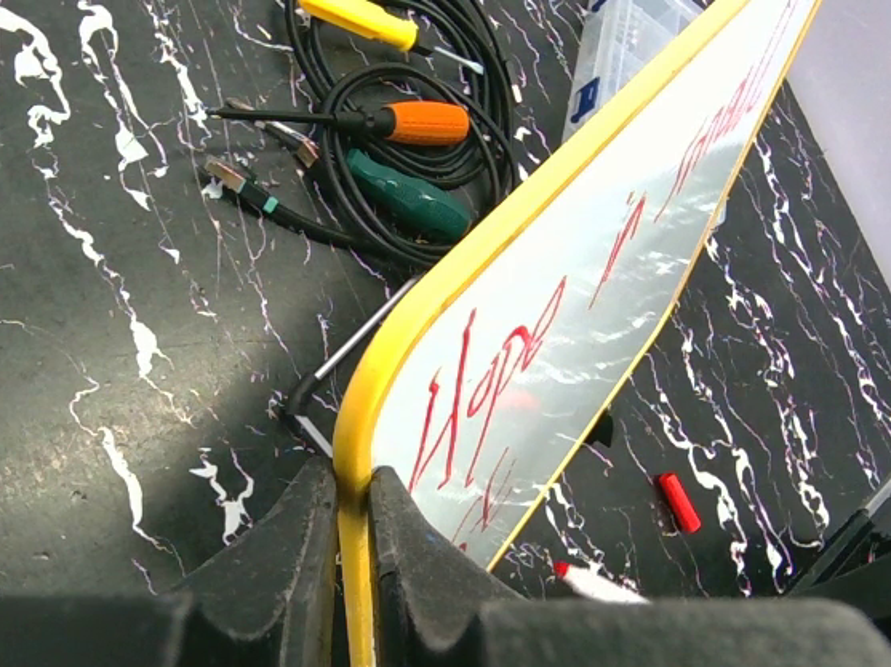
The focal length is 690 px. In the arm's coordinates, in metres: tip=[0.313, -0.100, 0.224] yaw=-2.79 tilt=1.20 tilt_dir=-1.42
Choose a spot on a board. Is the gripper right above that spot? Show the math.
Board: at (432, 408)
Where the gripper would land: (153, 533)
Error right in the picture ≈ 0.016 m
Error up in the picture ≈ 0.014 m
Picture right, in the arm's axes = (cos(yaw), sin(yaw)) = (cos(-2.79), sin(-2.79)) = (-0.939, -0.344)
Picture up, in the arm's axes = (-sin(yaw), cos(yaw)) = (0.344, -0.939)
Move = error right × picture right + error up × picture up = 0.016 × (-0.939, -0.344) + 0.014 × (0.344, -0.939) = (-0.010, -0.019) m
New position = tip + move = (0.313, -0.100) + (-0.010, -0.019) = (0.303, -0.119) m
Distance to move = √((-0.010)² + (-0.019)²) = 0.021 m
Lined up (within 0.02 m)? 0.021 ≥ 0.02, so no
